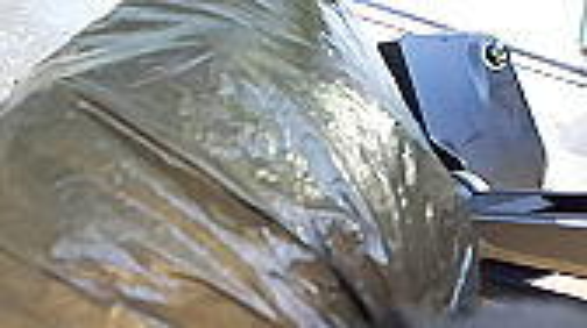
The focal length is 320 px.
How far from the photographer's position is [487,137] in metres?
0.560

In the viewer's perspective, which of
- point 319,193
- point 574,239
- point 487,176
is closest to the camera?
point 319,193

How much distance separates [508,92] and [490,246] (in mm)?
462

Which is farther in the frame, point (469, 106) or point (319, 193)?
point (469, 106)

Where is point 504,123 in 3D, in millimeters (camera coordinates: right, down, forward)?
(384, -74, 575)

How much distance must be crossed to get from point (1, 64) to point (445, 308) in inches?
34.24

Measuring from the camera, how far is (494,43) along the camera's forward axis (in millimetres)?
586

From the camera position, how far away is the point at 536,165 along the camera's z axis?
22.91 inches

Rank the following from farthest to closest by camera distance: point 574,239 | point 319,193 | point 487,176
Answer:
point 487,176
point 574,239
point 319,193

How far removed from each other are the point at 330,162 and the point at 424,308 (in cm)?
7.1

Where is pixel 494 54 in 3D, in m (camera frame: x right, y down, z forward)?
(0.371, -0.204, 0.584)

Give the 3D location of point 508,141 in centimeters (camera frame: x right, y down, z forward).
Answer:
(38.8, -4.2, 57.2)

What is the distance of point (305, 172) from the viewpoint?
0.415ft

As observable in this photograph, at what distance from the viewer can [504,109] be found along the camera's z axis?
0.579 m

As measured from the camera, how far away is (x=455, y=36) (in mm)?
569

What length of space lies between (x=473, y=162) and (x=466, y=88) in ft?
0.433

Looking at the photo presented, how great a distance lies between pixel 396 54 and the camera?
0.549 metres

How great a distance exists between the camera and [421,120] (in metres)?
0.527

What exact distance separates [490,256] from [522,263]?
0.021 metres

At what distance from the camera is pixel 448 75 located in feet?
1.826

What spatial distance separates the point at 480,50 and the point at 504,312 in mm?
640

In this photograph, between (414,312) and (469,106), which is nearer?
(414,312)
